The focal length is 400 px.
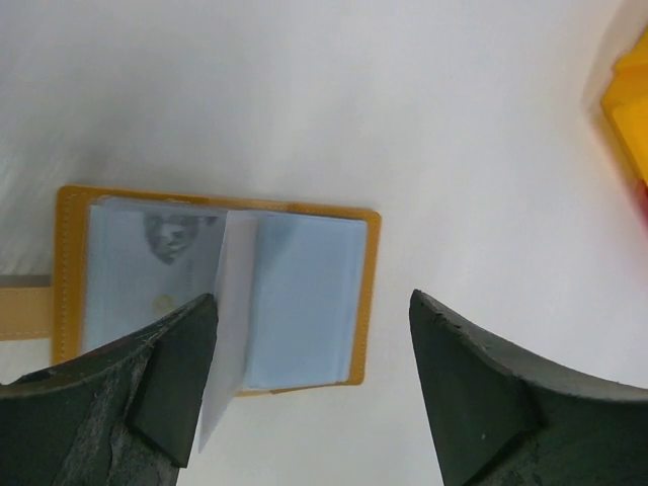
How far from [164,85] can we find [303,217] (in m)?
0.09

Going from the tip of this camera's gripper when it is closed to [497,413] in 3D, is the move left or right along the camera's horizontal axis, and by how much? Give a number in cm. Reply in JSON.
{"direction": "right", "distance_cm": 3.8}

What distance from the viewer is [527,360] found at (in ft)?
0.28

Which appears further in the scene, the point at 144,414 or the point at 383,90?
the point at 383,90

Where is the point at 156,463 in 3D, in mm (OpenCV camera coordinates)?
(-39, 51, 92)

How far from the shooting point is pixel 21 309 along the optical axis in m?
0.16

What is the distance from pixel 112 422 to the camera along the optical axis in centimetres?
7.2

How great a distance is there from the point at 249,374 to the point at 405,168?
14.7cm

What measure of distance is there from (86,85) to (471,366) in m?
0.17

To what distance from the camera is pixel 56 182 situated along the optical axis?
0.519ft

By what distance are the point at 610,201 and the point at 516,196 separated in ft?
0.42

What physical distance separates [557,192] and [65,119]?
0.33 meters

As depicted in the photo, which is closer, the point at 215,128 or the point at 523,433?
the point at 523,433

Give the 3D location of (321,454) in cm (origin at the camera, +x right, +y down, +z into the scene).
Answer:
(-0.2, 13.0, 24.6)

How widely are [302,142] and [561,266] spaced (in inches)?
10.09

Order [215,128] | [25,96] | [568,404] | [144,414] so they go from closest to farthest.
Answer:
[568,404] < [144,414] < [25,96] < [215,128]

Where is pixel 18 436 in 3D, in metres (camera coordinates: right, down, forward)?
(-0.039, 0.025, 0.051)

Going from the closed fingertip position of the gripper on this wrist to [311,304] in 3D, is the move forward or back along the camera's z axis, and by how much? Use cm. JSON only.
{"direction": "forward", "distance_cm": 6.7}

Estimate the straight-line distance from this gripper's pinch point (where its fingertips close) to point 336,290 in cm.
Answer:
7.4

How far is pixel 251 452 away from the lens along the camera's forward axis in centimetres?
22.3

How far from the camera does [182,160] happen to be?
17.9cm

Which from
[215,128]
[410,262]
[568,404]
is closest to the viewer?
[568,404]

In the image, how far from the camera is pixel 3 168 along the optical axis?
0.491ft

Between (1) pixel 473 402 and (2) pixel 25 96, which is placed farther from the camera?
(2) pixel 25 96

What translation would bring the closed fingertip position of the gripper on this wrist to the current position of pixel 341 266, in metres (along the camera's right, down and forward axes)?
(0.014, -0.009, 0.072)

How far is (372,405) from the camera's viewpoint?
0.26 m

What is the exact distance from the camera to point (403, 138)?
234 millimetres
